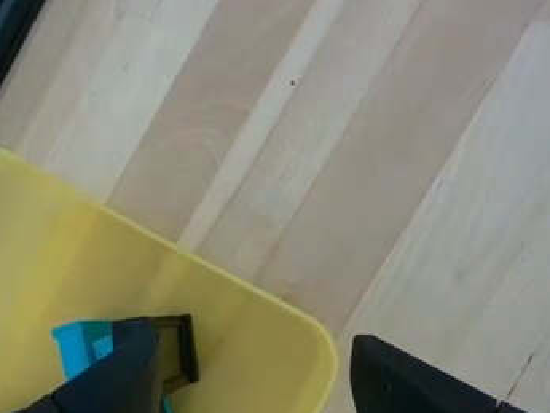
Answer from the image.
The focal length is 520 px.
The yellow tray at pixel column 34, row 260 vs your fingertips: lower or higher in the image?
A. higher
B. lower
A.

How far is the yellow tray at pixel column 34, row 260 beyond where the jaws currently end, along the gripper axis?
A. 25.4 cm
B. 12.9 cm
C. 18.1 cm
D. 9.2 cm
C.

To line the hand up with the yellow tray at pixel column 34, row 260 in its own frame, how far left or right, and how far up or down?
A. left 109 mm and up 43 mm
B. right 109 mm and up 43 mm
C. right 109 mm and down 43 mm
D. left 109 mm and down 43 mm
D.

